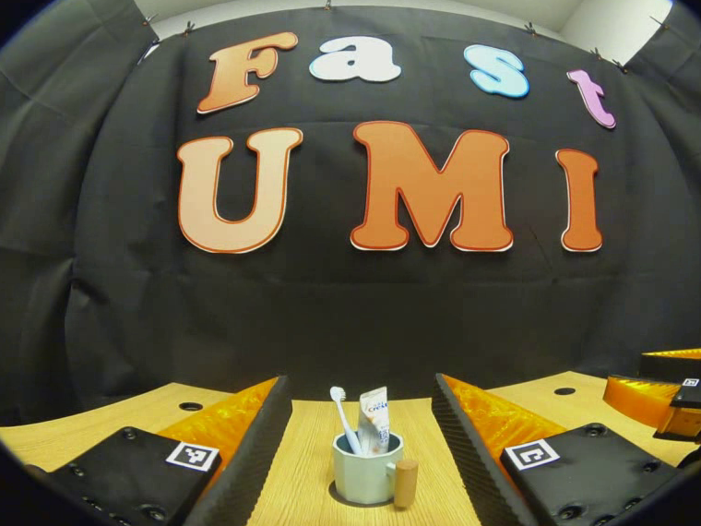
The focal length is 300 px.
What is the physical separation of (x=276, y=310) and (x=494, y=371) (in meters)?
0.563

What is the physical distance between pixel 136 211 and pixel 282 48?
63.5cm

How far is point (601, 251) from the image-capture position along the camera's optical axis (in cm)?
63.2

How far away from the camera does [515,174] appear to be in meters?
0.621

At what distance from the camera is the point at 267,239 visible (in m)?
0.617

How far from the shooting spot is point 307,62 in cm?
60.6

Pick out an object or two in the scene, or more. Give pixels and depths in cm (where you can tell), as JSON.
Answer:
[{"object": "cup", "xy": [365, 468], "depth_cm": 25.8}, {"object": "wooden desktop", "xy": [304, 523]}, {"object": "toothpaste", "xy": [374, 419], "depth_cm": 29.1}]

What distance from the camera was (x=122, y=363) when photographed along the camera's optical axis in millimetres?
554

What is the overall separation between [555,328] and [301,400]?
2.274 feet

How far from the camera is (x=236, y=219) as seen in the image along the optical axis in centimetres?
61.5

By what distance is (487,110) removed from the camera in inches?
24.18

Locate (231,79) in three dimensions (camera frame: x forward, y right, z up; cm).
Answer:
(60.3, -32.6, 55.4)

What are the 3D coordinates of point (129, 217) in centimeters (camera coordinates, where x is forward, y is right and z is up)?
(57.2, -54.7, 12.2)

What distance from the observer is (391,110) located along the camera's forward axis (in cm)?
61.5

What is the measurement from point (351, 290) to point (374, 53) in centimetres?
71.3
